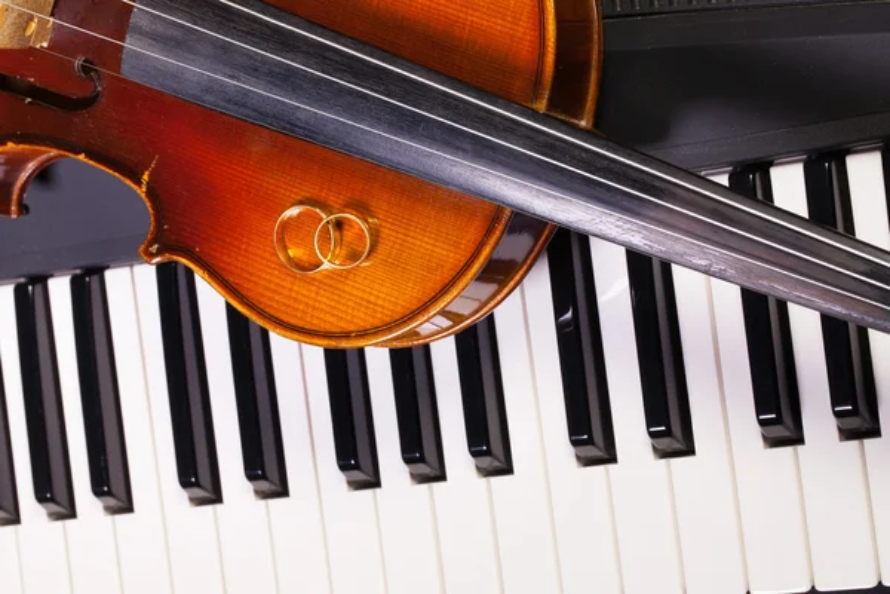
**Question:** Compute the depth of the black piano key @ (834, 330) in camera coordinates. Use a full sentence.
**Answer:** The camera sees the black piano key @ (834, 330) at a depth of 23.4 in.

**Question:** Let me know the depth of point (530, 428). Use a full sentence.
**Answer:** The distance from the camera to point (530, 428) comes out to 24.8 in.

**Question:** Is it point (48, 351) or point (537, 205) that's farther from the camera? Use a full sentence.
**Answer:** Of the pair point (48, 351) and point (537, 205), the one farther out is point (48, 351).

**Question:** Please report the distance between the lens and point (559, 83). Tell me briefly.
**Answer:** Judging by eye, point (559, 83) is 22.0 in from the camera.

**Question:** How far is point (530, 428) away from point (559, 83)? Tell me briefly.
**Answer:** Point (530, 428) and point (559, 83) are 5.4 in apart.

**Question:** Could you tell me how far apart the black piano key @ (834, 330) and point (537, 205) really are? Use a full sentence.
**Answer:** Measured in 3D, the distance from the black piano key @ (834, 330) to point (537, 205) is 4.9 in.

